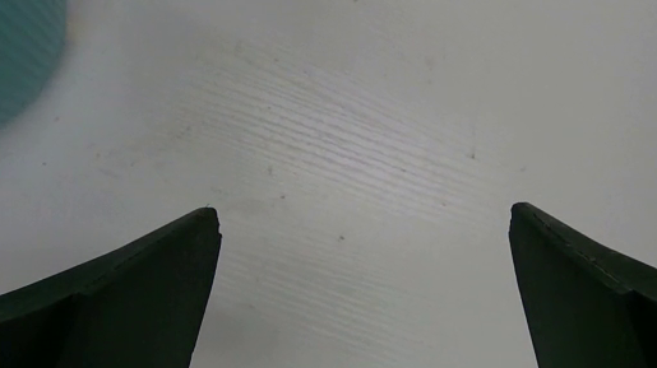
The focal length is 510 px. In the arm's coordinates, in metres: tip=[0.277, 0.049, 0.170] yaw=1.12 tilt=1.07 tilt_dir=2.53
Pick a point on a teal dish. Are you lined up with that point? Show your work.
Teal dish: at (17, 36)
Going straight down, the gripper lands at: (300, 229)
Offset right in the image ~ -0.124 m
Offset up in the image ~ 0.075 m
Image right, in the arm's axes = (cos(yaw), sin(yaw)) = (cos(1.12), sin(1.12)) = (0.436, 0.900)
Image up, in the arm's axes = (-sin(yaw), cos(yaw)) = (-0.900, 0.436)
Move = offset right * image right + offset up * image up = -0.124 * (0.436, 0.900) + 0.075 * (-0.900, 0.436) = (-0.122, -0.079) m
Target = tip + move = (0.277, 0.049) + (-0.122, -0.079) = (0.155, -0.030) m
Distance to move = sqrt((-0.122)**2 + (-0.079)**2) = 0.145 m
Lined up (within 0.02 m)? 0.145 >= 0.02, so no
